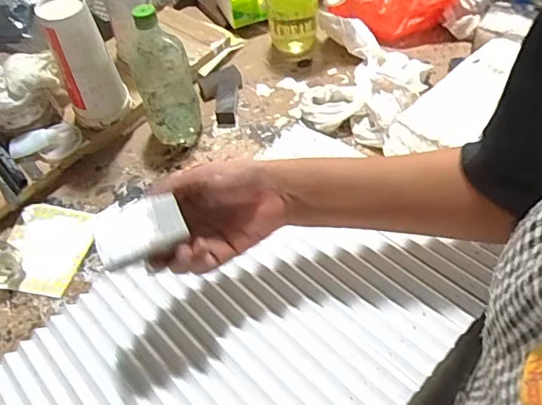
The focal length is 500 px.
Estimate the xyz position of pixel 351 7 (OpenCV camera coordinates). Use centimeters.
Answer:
(13.0, -31.6, 81.0)

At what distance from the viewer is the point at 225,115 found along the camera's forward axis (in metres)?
0.758

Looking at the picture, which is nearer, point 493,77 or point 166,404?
point 166,404

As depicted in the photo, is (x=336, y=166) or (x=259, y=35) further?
(x=259, y=35)

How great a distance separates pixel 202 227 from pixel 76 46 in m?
0.345

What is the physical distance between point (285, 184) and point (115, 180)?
0.367 meters

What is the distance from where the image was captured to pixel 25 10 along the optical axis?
0.859 m

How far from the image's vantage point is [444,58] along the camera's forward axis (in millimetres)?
794

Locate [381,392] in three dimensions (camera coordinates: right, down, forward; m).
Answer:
(0.087, 0.151, 0.398)

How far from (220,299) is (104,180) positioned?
327 millimetres

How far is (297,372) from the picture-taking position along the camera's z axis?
41.8 centimetres

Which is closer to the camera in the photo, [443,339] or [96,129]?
[443,339]

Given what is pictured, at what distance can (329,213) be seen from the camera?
427 mm

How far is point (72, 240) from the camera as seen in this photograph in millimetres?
651

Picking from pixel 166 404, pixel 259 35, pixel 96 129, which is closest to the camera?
pixel 166 404

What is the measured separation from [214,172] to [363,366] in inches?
7.97

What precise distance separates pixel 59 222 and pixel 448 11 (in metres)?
0.668

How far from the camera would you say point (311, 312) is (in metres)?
0.451

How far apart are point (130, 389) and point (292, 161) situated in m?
0.238

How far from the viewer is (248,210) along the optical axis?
42.6 centimetres

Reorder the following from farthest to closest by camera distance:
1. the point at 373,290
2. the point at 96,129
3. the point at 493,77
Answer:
the point at 96,129, the point at 493,77, the point at 373,290

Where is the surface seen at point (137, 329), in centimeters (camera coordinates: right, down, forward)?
(-12.2, 11.6, 45.7)

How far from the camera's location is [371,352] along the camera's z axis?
42.0 cm
